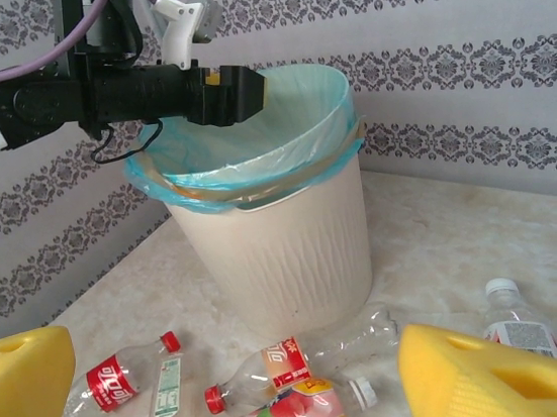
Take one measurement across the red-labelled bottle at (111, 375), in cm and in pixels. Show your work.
Physical span ≈ 6.2 cm
Edge pixels: (102, 361), (127, 400)
Apparent span = √((127 − 102)² + (400 − 361)²) = 46 px
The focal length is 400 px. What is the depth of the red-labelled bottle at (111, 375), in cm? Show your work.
Distance from the camera = focal length × physical span / apparent span = 400 × 6.2 / 46 = 53.9 cm
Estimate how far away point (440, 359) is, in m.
0.076
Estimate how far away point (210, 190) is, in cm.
37.8
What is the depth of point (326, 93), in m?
0.510
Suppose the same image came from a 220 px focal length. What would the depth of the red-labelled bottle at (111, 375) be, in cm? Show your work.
Distance from the camera = focal length × physical span / apparent span = 220 × 6.2 / 46 = 29.7 cm
